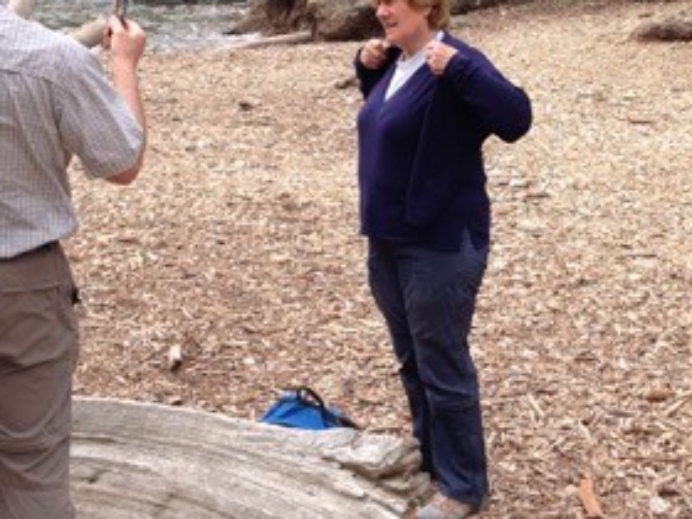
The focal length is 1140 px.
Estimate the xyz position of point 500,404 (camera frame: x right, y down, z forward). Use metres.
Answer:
(0.65, 0.60, 4.76)

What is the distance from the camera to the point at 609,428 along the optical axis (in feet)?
14.8

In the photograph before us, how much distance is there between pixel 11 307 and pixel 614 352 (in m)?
3.09

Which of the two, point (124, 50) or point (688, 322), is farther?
point (688, 322)

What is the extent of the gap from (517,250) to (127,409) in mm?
3176

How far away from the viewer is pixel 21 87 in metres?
2.79

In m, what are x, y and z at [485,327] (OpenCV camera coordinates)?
(0.68, 0.33, 5.51)

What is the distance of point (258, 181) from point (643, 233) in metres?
2.89

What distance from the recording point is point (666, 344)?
17.1 feet

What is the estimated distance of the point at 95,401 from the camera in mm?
3946

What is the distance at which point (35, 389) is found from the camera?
2.95 meters

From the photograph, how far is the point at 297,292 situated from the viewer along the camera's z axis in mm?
6035

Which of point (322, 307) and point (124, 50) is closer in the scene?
point (124, 50)

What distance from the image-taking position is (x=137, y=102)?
2965 millimetres

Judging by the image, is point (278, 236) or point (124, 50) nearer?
point (124, 50)

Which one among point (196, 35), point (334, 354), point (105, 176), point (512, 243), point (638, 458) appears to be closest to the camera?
point (105, 176)

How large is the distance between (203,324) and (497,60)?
8337 mm

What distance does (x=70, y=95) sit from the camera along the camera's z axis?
9.24ft

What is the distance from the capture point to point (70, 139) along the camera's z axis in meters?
2.85

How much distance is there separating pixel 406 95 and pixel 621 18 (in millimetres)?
12258

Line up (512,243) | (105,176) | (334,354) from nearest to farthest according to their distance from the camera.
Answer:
1. (105,176)
2. (334,354)
3. (512,243)

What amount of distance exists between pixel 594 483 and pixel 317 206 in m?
3.74

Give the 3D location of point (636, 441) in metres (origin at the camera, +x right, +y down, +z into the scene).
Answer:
(1.14, 0.72, 4.42)
